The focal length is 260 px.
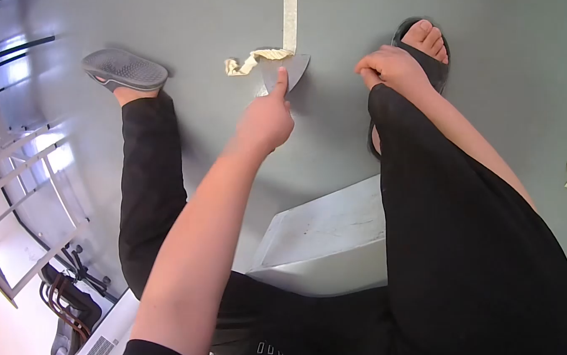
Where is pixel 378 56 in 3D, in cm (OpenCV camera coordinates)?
(13.4, -16.4, 30.8)

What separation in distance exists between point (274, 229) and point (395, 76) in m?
0.433

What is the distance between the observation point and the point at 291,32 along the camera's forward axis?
42.4 centimetres

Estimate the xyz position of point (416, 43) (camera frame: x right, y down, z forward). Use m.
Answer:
(0.217, -0.210, 0.330)

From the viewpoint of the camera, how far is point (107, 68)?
0.468 meters

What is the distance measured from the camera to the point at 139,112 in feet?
1.693

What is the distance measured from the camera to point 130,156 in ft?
1.698

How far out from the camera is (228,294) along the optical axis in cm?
47.6

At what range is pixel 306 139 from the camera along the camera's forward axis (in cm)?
53.1

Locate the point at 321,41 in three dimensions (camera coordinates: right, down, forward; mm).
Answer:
(73, -247, 420)

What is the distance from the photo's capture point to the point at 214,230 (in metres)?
0.287

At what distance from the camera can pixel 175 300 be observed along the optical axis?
23.6cm

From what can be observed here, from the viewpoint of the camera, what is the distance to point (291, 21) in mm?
410
